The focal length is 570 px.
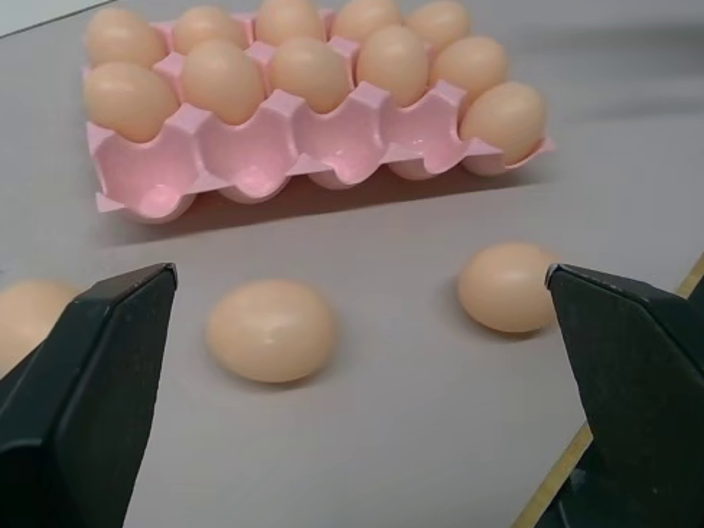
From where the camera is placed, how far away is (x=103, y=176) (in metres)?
0.236

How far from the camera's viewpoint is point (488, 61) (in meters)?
0.301

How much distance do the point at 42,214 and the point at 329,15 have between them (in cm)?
19.3

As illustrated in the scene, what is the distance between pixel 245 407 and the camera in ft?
0.671

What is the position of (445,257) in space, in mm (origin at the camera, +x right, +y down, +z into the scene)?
(42, -3, 265)

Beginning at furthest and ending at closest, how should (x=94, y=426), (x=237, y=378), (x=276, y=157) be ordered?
(x=276, y=157) > (x=237, y=378) > (x=94, y=426)

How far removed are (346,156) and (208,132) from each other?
67 millimetres

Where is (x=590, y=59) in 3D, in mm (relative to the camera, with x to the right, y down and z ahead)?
(163, -141, 397)

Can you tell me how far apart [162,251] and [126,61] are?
0.103m

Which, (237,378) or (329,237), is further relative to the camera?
(329,237)

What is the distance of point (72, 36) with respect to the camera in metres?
0.326

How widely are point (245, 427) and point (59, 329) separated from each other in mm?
139

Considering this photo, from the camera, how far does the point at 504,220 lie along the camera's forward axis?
28.6 cm

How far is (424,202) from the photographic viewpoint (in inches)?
11.26

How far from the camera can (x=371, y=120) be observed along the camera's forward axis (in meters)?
0.274

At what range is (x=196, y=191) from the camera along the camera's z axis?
0.227 metres

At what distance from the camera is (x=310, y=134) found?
0.272 meters

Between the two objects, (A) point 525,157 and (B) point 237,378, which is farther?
(A) point 525,157

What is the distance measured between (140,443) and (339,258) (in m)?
0.177

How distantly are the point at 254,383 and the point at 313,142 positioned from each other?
0.122 meters

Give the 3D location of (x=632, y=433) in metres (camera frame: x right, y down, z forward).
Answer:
(0.038, 0.023, 0.080)

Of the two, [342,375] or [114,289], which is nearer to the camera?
[114,289]

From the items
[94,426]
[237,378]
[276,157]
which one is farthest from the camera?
[276,157]
